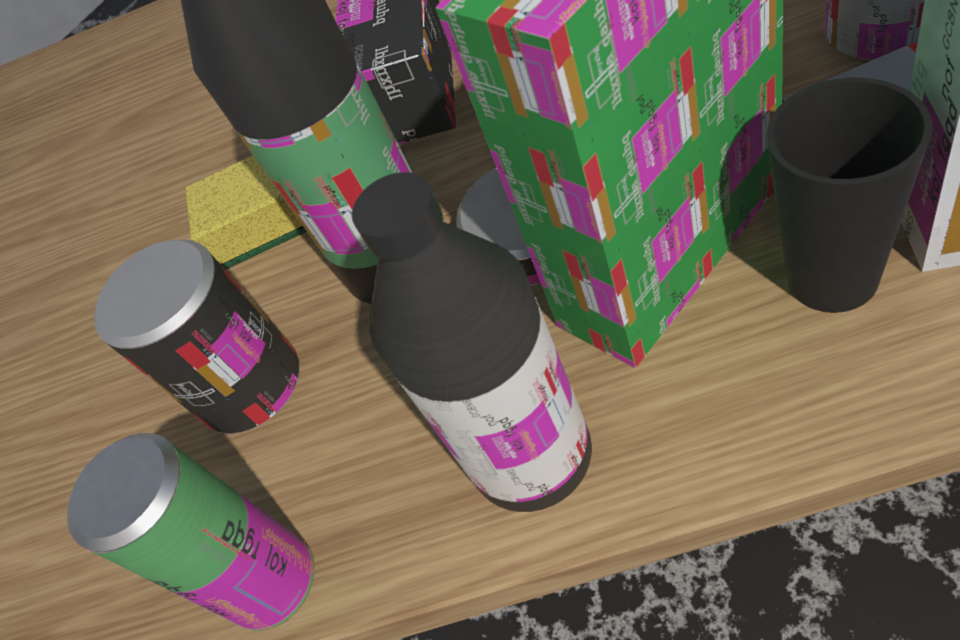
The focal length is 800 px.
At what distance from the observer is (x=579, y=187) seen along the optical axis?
33.6 centimetres

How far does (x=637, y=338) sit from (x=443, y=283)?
17.2cm

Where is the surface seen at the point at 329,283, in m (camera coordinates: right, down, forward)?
(-0.105, -0.025, 0.556)

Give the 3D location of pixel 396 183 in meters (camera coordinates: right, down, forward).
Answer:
(-0.030, -0.049, 0.284)

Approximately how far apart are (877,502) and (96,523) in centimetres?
96.5

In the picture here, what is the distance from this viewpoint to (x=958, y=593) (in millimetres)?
929

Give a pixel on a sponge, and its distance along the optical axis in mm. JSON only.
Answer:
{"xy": [239, 213], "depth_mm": 565}

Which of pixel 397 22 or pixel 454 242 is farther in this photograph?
pixel 397 22

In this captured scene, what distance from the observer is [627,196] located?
359 mm

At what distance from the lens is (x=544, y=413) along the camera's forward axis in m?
0.35

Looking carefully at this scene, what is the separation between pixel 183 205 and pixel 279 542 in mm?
359

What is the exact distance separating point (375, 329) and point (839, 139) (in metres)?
0.25

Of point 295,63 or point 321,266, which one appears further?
point 321,266

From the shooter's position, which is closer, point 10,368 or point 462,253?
point 462,253

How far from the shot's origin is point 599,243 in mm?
362

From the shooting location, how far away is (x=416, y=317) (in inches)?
11.70

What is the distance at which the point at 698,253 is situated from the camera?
44.3 cm

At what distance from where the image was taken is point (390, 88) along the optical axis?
0.58 m
